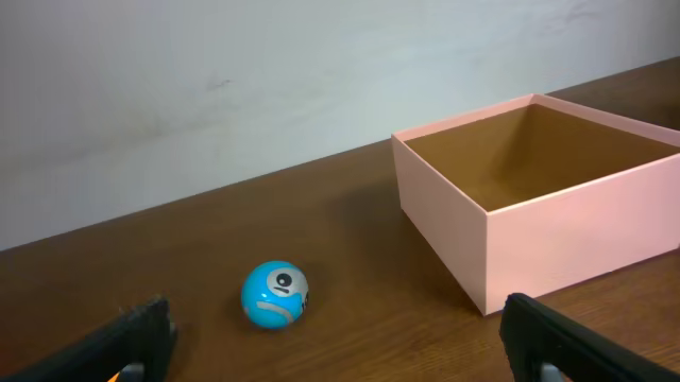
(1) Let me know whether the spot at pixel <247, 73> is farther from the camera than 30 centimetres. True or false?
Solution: true
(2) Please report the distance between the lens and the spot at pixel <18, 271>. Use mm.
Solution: around 506 millimetres
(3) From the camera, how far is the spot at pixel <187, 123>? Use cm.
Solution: around 55.3 centimetres
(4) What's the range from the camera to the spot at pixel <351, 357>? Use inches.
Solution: around 10.9 inches
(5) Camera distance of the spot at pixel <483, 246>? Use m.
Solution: around 0.248 metres
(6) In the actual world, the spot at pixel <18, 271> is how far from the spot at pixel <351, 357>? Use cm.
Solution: around 53.8 centimetres
